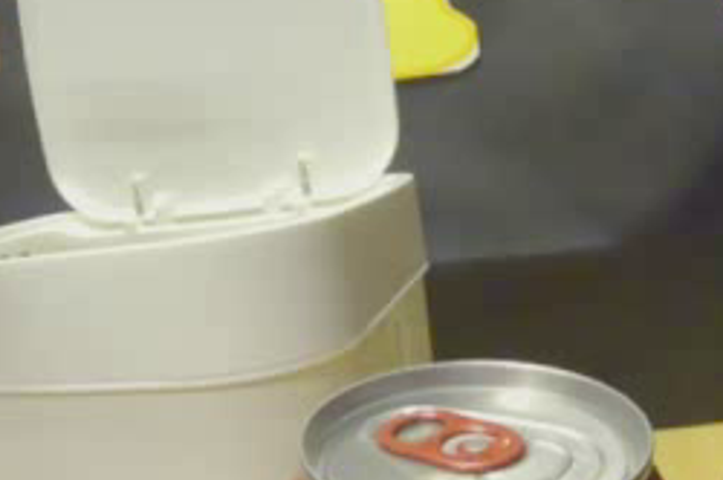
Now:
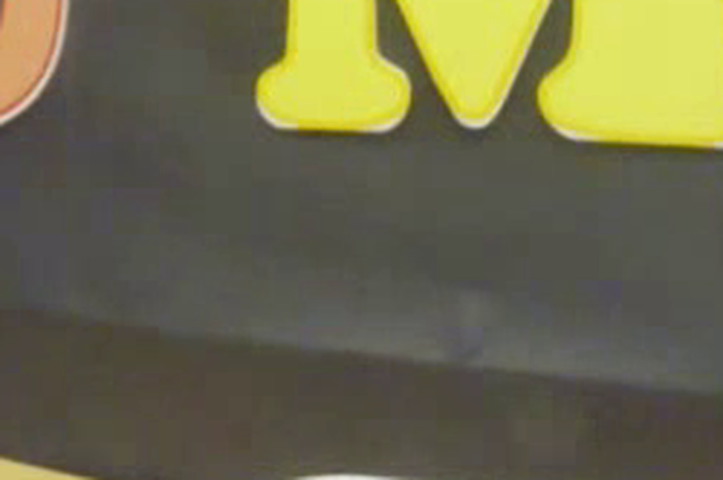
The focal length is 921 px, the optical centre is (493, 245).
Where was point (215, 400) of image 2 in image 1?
hidden
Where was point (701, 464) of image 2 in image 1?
[488, 338]
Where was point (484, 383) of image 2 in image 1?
hidden
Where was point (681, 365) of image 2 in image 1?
[449, 251]
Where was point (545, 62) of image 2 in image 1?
hidden
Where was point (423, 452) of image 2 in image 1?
hidden
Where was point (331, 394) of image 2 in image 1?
hidden
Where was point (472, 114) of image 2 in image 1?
hidden
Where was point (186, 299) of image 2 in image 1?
hidden
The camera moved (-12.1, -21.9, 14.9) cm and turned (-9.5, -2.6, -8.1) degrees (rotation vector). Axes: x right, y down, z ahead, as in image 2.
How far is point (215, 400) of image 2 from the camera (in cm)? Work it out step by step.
Match in image 1: hidden, so can't triangulate
Estimated depth ≈ 71.6 cm
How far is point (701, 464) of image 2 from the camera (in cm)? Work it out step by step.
Match in image 1: (488, 338)
Lens distortion: too large to triangulate
Estimated depth ≈ 63.9 cm
